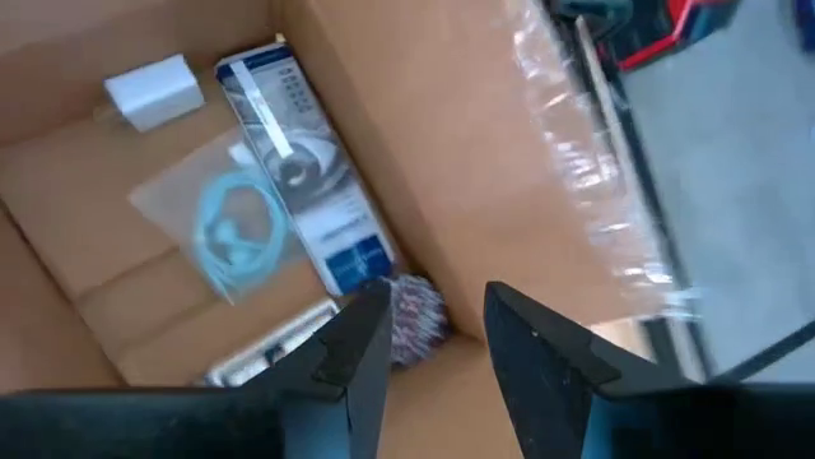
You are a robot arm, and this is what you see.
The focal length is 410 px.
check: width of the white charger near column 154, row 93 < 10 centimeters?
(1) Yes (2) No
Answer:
(1)
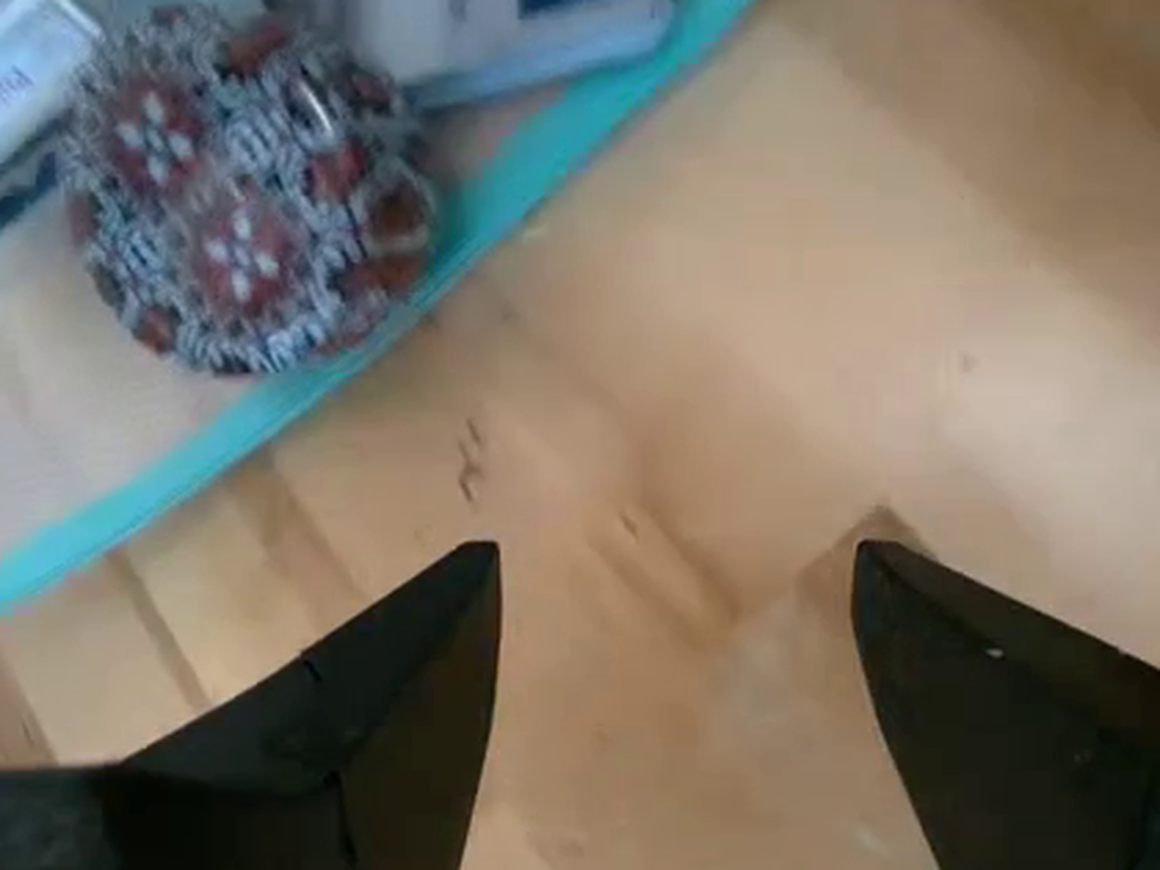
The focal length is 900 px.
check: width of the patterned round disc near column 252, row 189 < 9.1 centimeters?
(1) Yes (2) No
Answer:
(1)
